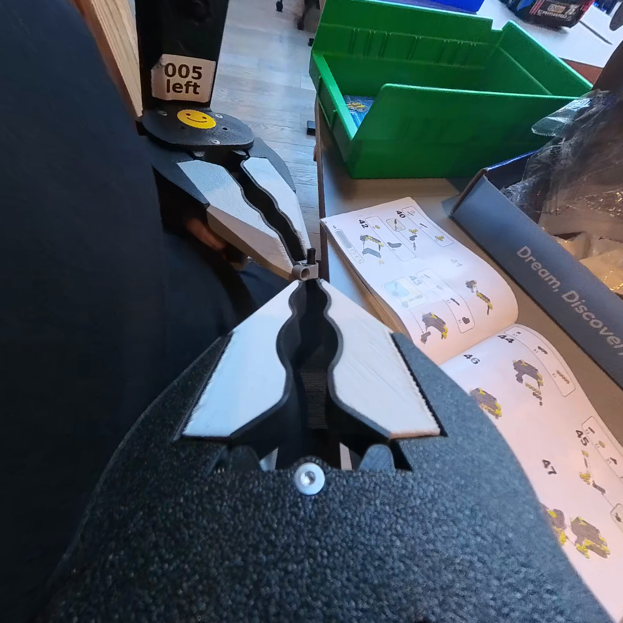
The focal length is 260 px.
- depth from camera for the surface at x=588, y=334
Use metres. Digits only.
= 0.248
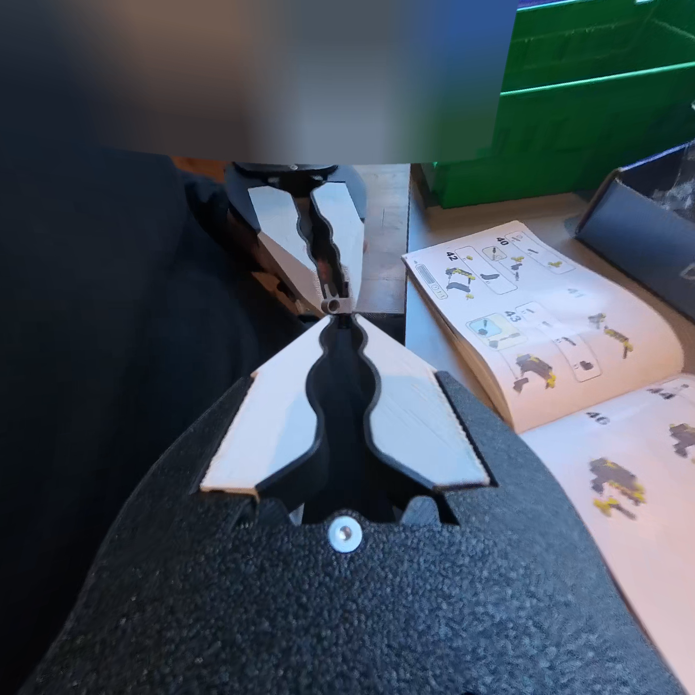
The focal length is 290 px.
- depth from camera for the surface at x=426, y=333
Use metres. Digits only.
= 0.241
